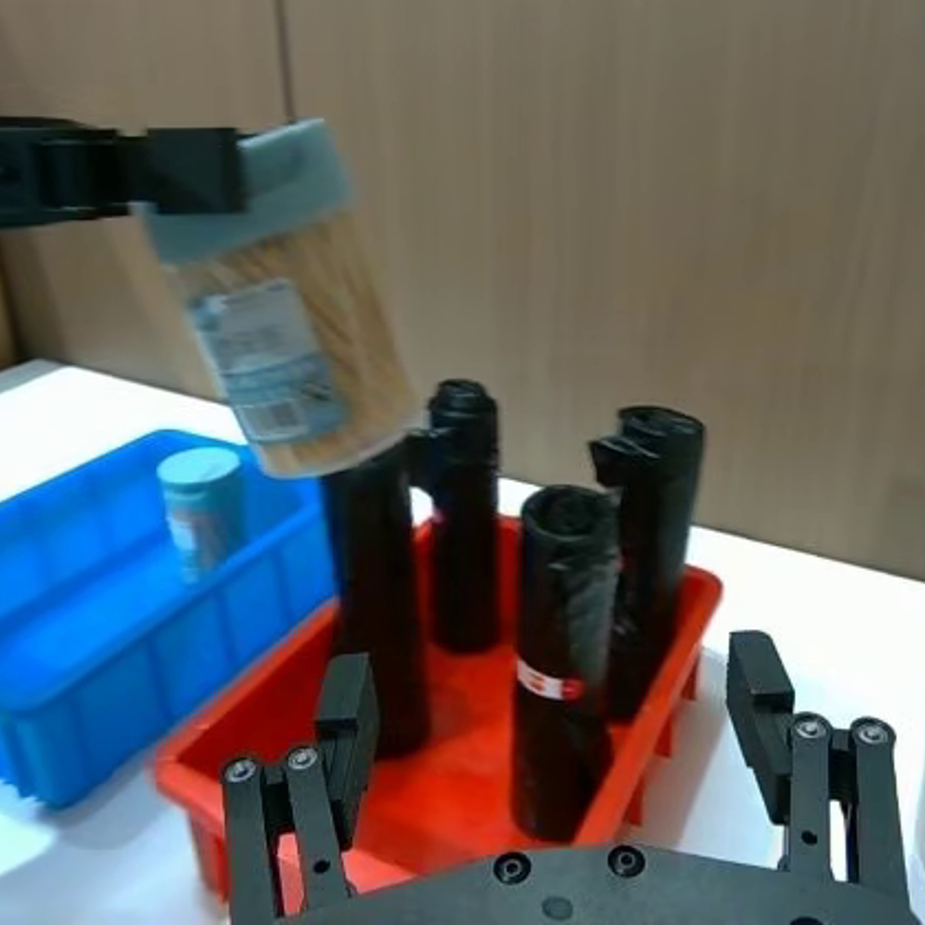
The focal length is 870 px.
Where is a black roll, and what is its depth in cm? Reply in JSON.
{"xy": [567, 523], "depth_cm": 34.8}
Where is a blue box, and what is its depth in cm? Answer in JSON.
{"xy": [38, 637], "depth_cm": 51.7}
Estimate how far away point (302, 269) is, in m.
0.204
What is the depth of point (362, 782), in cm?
14.5
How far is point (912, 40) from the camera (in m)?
0.489
